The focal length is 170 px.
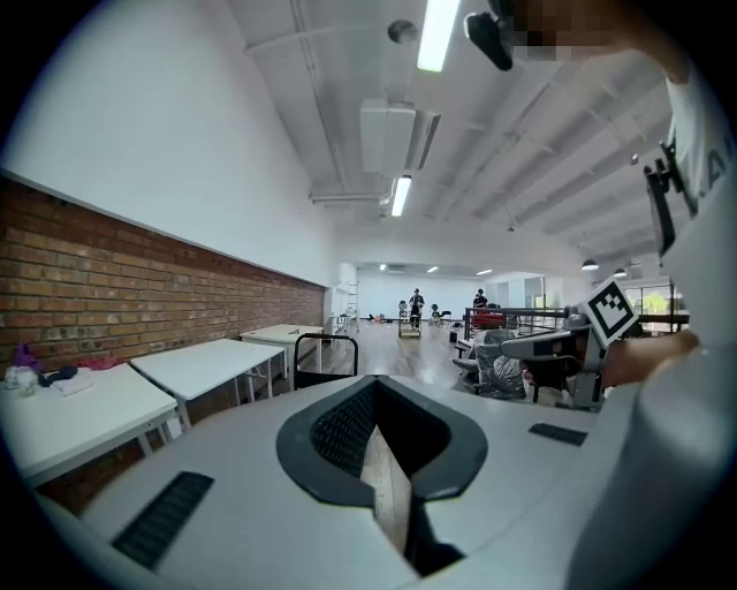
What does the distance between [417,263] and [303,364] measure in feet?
11.497

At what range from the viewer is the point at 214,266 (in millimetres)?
1089

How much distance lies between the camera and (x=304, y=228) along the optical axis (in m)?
2.526

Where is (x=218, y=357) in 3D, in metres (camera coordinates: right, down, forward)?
(-0.919, 0.376, 0.799)

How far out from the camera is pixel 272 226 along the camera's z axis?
166.9cm

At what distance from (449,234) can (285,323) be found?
14.555ft

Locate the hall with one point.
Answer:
[416, 304]

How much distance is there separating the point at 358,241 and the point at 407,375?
339.6 cm

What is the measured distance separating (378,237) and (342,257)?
3.505 feet

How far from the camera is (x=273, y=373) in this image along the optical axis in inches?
76.78

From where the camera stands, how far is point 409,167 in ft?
6.430

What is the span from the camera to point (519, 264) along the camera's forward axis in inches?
167.50

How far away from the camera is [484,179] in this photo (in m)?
2.649

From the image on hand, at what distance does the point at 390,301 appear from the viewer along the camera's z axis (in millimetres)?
5824

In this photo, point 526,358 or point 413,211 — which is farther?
point 413,211

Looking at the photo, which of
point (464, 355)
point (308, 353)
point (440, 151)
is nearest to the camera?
point (440, 151)

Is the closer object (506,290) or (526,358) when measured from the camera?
(526,358)

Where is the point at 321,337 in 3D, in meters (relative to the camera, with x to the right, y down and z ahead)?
(-0.411, 0.343, 1.349)
